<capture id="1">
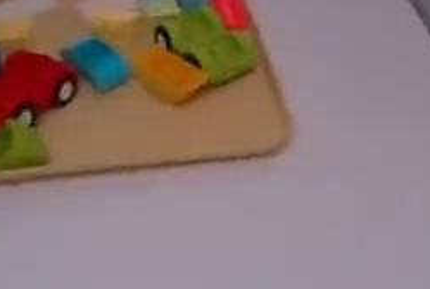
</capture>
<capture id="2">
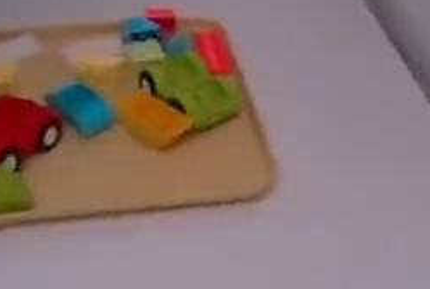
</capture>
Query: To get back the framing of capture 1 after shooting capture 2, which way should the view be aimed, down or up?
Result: down
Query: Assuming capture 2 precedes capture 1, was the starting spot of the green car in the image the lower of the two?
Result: yes
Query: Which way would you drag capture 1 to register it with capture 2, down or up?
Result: down
